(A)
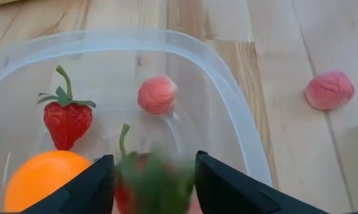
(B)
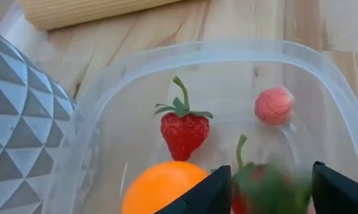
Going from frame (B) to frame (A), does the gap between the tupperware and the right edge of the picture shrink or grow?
grow

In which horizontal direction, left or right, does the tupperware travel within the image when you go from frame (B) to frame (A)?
left

